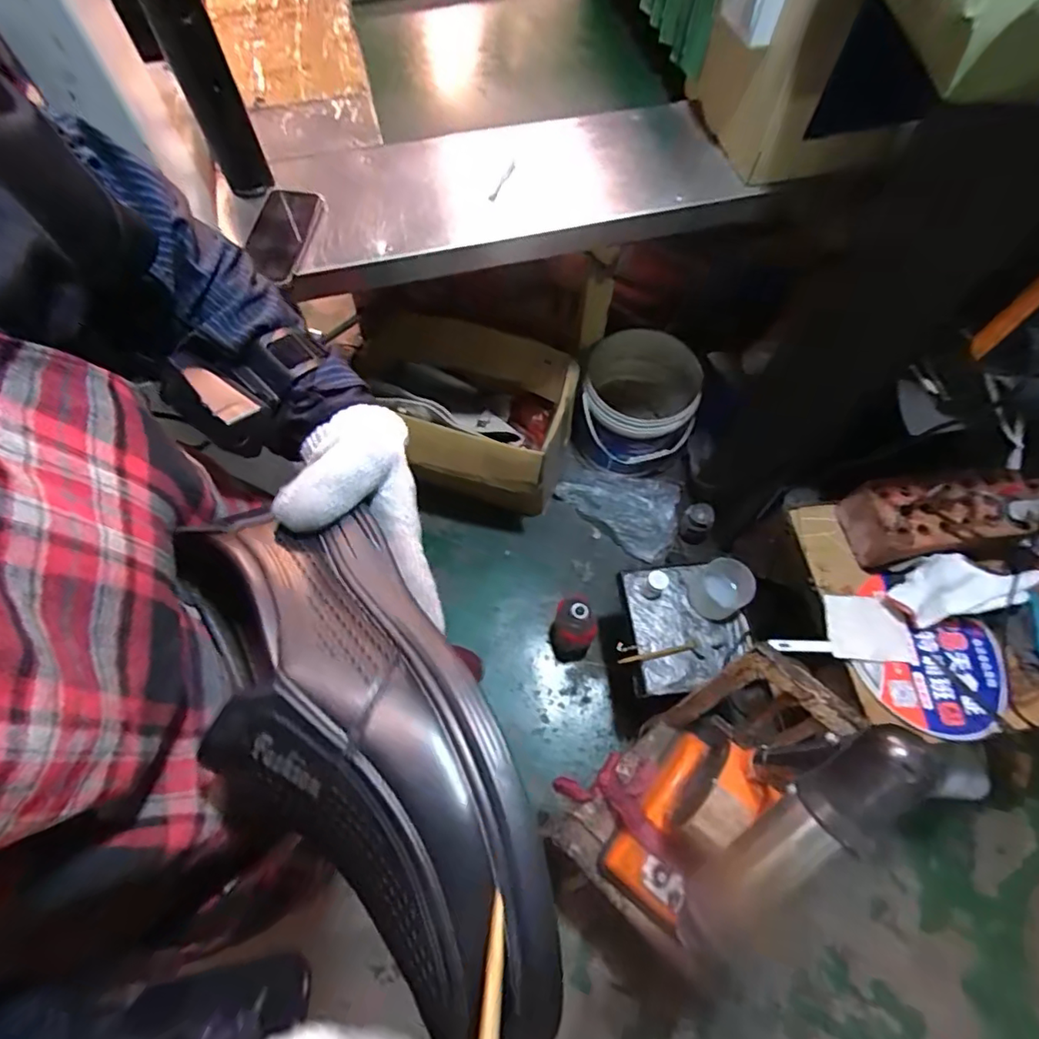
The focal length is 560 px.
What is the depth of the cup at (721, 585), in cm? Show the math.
Edges: (686, 587), (756, 587)
Actual size ~ 12.5 cm
Size in the image = 756 - 686 = 70 px
Distance = focal length * actual size / size in the image = 560 * 12.5 / 70 = 100.0 cm
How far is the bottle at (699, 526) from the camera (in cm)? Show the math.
Edges: (696, 503), (696, 545)
Actual size ~ 9.6 cm
Size in the image = 545 - 503 = 42 px
Distance = focal length * actual size / size in the image = 560 * 9.6 / 42 = 128.0 cm
